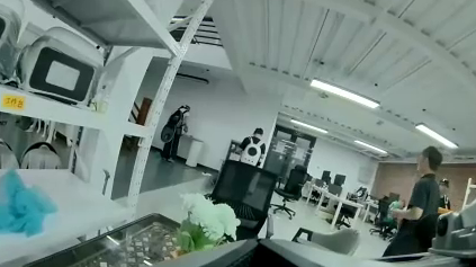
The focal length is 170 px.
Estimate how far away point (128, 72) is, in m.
0.886
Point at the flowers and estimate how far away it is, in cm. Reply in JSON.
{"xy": [209, 219], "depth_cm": 33.7}
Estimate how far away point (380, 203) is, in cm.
414.9
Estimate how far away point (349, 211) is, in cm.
363.8
